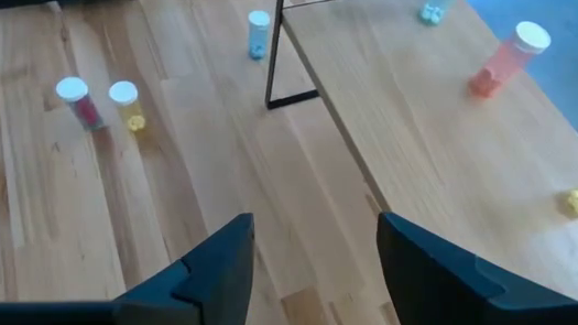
- What depth would a depth sensor at the camera report for pixel x=549, y=84 in centimetres?
- 180.1 centimetres.
- Give an estimate of the distance between pixel x=266, y=109 and pixel x=28, y=285. (Unit: centimetres)
- 30.6 centimetres.
- Tell me how far into the scene pixel x=96, y=88 sits, measured from the camera. (Unit: centimetres)
- 42.8 centimetres.
- what is the distance from camera to pixel x=266, y=109 minus the distance to pixel x=28, y=285
(Unit: centimetres)
- 12.9 centimetres.
- i need the depth for pixel x=168, y=114
(Unit: centimetres)
- 42.7 centimetres.
- If you measured straight from pixel x=168, y=114 to pixel x=451, y=141 with a ruler, what would you get in centimetres?
- 31.1 centimetres.
